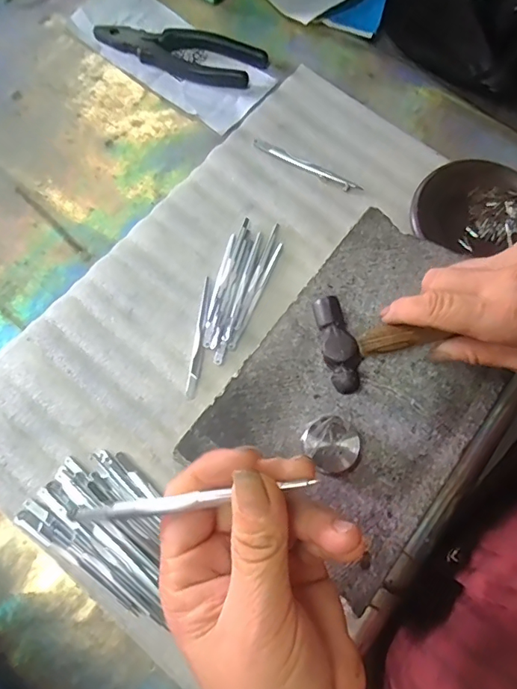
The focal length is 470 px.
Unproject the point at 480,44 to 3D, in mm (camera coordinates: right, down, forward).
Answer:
(203, -275, 427)

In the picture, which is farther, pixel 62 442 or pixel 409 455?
pixel 62 442

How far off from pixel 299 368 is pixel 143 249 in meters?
0.178

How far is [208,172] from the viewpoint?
42.4 centimetres

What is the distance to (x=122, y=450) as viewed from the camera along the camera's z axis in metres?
0.352

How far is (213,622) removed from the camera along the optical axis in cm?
17.8

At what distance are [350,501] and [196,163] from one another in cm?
32.2

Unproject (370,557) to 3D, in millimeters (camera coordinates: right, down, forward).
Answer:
(69, 130, 285)

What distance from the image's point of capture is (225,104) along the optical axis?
0.446 meters

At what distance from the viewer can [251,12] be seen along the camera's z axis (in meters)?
0.480

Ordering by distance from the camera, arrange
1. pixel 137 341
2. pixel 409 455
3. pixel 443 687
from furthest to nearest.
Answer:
pixel 137 341, pixel 409 455, pixel 443 687

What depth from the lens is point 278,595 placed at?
0.556 ft

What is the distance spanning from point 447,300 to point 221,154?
0.862 ft

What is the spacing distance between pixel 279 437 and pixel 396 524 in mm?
90

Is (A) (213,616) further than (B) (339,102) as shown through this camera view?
No

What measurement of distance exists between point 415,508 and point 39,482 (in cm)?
26.5

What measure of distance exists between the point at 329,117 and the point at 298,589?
405 mm

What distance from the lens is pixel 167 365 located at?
14.54 inches

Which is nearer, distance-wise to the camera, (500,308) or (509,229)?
(500,308)

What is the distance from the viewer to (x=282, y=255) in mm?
403

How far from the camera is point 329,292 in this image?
0.332 meters

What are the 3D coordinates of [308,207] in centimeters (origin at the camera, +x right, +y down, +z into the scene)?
(4.4, -12.2, 41.4)

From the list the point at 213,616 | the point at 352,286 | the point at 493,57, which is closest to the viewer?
the point at 213,616
